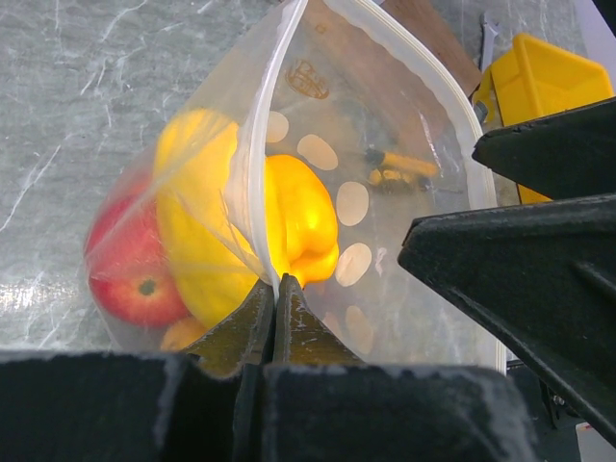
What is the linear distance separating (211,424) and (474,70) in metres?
0.66

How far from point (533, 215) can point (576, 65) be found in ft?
2.50

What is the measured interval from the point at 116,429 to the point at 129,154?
0.35 m

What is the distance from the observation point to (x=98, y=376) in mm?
33

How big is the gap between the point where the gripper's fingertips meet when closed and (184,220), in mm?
64

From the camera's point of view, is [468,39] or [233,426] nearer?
[233,426]

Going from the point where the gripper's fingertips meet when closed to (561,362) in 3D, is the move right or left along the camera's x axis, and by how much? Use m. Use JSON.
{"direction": "right", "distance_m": 0.062}

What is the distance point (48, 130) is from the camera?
1.036 feet

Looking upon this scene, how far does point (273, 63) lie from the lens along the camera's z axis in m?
0.13

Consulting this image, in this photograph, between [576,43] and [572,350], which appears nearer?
[572,350]

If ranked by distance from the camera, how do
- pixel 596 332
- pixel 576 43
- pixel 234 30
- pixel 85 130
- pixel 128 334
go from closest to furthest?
pixel 596 332
pixel 128 334
pixel 85 130
pixel 234 30
pixel 576 43

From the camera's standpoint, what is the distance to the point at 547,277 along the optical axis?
83mm

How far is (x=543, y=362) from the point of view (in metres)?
0.09

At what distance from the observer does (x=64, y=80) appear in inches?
13.02

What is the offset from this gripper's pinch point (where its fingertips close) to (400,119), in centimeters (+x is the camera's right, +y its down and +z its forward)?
(5.8, -7.7, 7.2)

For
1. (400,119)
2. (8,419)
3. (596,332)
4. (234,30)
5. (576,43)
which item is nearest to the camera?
(8,419)

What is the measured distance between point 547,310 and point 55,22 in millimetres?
408

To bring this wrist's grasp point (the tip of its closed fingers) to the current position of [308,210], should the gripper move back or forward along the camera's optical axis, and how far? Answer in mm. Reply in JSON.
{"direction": "forward", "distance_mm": 85}

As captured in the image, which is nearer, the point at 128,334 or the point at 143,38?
the point at 128,334

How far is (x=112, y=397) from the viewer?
0.103ft

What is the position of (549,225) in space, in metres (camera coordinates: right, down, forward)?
(0.045, -0.001, 0.079)

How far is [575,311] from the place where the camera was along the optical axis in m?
0.08

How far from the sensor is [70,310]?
11.60 inches

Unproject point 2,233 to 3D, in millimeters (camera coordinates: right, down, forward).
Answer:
(-215, 2, 285)

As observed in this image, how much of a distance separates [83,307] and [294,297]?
0.25m

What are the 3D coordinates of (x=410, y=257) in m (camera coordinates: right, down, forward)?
(0.024, 0.006, 0.099)
